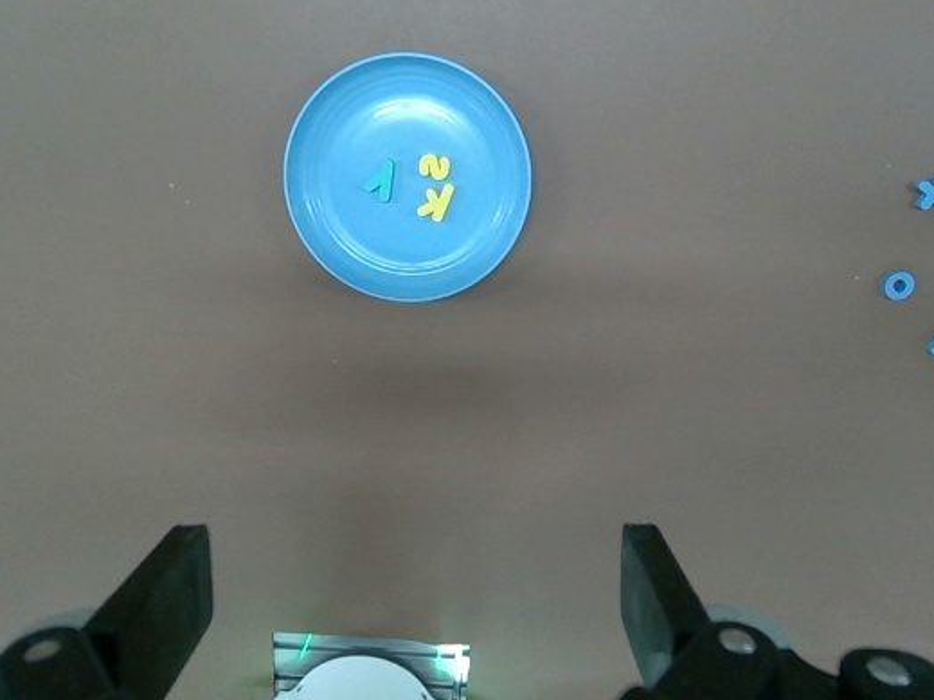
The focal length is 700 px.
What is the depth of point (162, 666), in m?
0.13
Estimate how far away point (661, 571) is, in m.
0.13
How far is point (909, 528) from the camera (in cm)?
65.3
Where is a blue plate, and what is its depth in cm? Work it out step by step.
Location: (407, 155)
Endpoints: (407, 53), (407, 301)
Span in pixels = 301 - 53 = 248 px
Physical span ~ 19.8 cm
Depth = focal length * physical span / span in pixels = 700 * 19.8 / 248 = 55.9 cm
